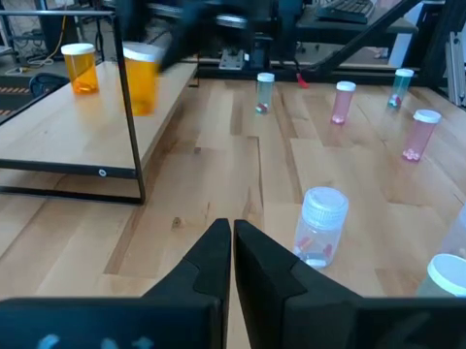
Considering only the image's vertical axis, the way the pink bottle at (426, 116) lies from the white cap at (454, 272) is up.
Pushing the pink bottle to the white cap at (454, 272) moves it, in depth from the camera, closer
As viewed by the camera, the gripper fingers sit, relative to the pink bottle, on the left.
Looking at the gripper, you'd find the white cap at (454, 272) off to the right in this shot.
